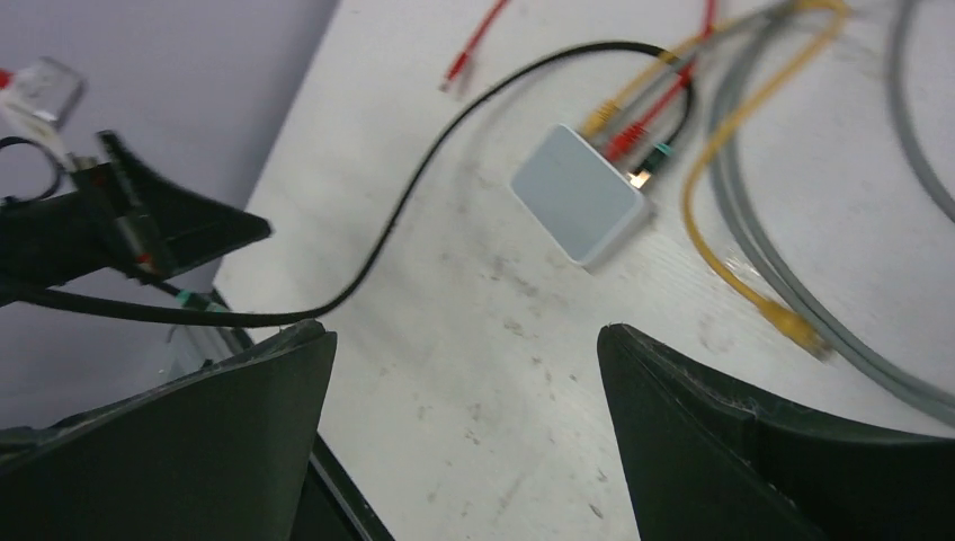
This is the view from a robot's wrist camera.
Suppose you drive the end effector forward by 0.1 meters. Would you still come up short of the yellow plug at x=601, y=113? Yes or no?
yes
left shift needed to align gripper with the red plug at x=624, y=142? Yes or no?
no
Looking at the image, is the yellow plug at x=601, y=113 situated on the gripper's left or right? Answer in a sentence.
In this image, the yellow plug at x=601, y=113 sits on the gripper's right.
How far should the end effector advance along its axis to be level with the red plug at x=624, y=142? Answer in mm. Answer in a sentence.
The remaining forward travel before the fingers are even with the red plug at x=624, y=142 is 220 millimeters.
